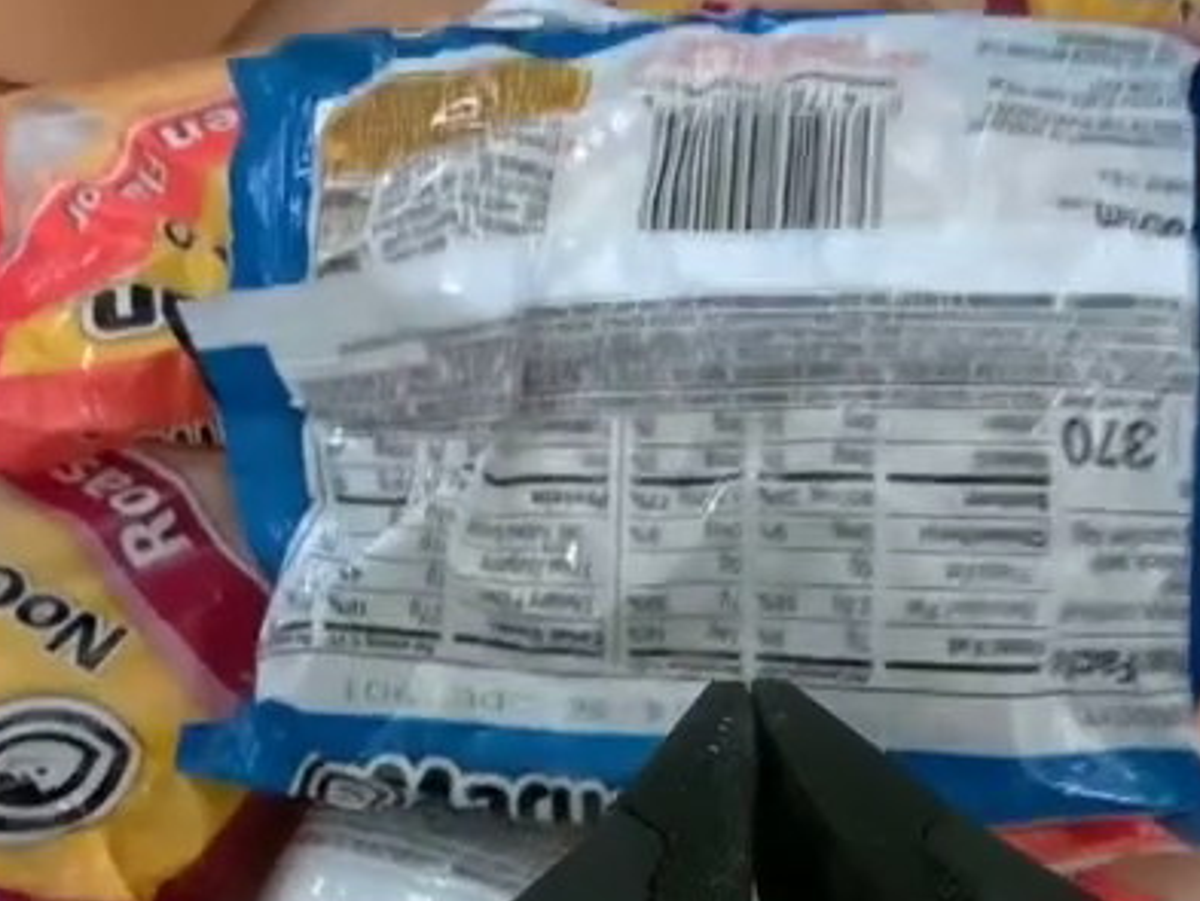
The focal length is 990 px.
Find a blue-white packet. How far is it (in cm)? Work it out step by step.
Pixel: (868, 539)
Edges: (225, 414), (1196, 429)
Size in pixels = √((1196 - 225)² + (429 - 414)²) = 971 px
Real size ≈ 12.7 cm
Depth = focal length · real size / size in pixels = 990 · 12.7 / 971 = 12.9 cm
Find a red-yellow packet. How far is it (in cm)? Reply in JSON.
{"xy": [80, 227], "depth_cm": 17.5}
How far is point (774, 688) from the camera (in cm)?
10.3
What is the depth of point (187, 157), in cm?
18.2
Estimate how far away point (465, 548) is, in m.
0.125
